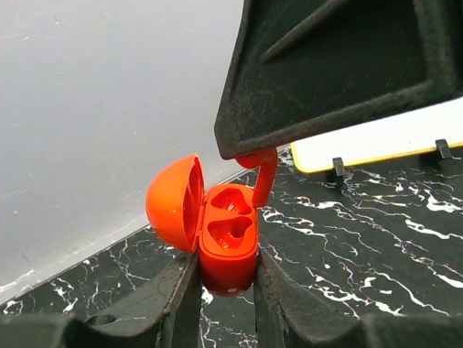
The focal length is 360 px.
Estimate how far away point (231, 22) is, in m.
0.561
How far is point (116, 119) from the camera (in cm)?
50.8
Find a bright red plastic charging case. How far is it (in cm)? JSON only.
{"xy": [215, 222], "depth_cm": 12.8}
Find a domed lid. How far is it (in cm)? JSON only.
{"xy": [175, 200], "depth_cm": 11.6}
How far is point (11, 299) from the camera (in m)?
0.471
